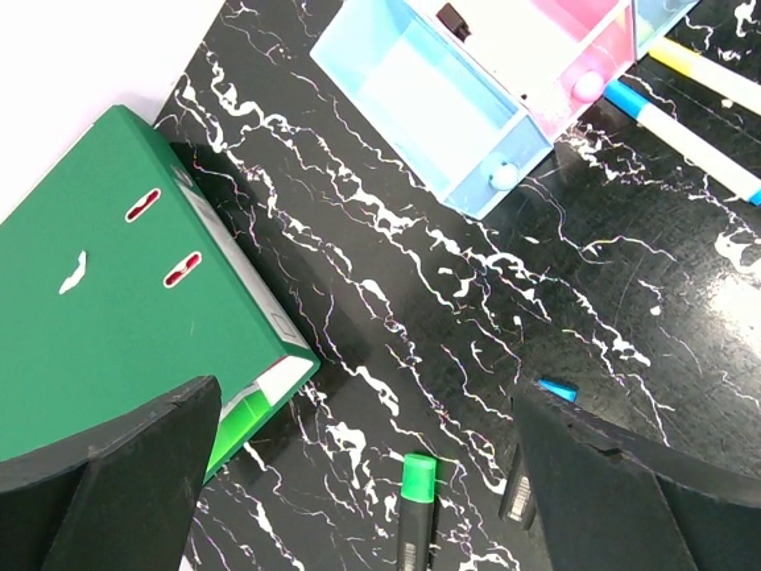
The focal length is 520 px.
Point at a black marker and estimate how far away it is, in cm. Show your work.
Position in the image: (418, 467)
Opposite edges: (398, 521), (431, 523)
Span in the image = sqrt((431 - 398)**2 + (523 - 521)**2) = 33 px
Actual span ~ 2.6 cm
Depth = focal length * actual span / span in the image = 520 * 2.6 / 33 = 41.0 cm
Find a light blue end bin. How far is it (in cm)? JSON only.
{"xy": [456, 128], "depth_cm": 40.0}
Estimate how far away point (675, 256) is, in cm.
33.1
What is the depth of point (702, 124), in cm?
32.6
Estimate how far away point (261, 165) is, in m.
0.497
